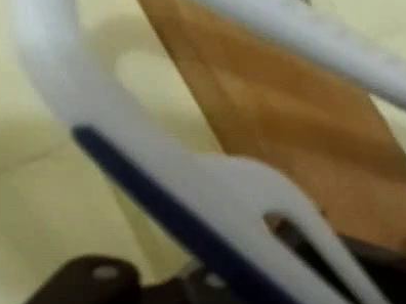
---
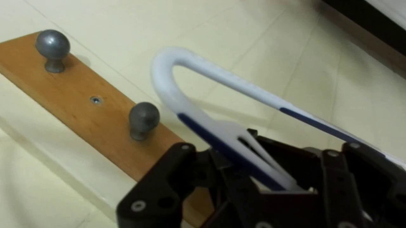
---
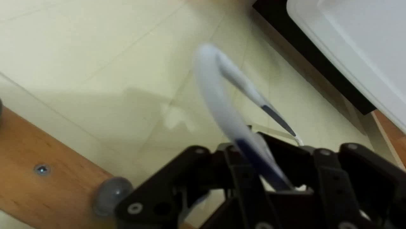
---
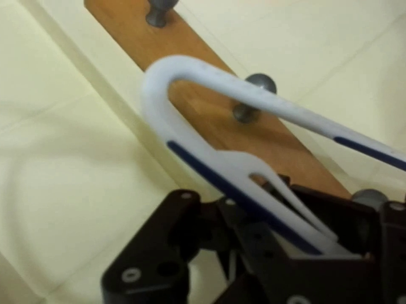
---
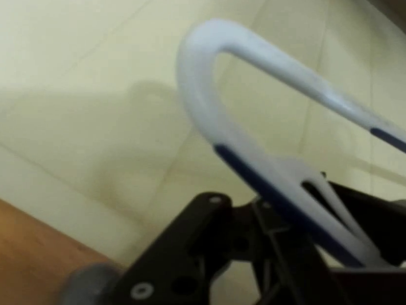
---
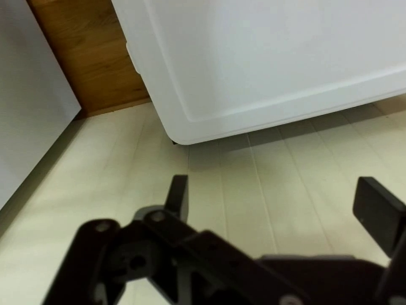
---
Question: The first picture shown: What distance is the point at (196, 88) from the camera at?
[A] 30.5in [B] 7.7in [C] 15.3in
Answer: B

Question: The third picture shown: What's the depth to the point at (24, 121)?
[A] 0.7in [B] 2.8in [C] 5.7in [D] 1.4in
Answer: C

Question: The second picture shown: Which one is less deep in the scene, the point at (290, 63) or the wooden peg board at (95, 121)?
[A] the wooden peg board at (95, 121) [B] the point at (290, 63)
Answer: A

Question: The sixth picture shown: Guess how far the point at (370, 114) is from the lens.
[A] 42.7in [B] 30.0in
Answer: B

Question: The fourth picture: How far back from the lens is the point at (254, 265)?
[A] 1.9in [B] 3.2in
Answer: B

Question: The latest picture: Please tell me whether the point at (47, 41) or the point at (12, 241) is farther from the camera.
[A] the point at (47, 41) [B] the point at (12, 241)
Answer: A

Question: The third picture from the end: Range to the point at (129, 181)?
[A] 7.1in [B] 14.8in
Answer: A

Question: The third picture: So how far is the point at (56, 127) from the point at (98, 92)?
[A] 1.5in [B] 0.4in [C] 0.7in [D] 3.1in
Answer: D

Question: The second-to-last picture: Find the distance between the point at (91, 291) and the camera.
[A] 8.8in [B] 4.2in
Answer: B

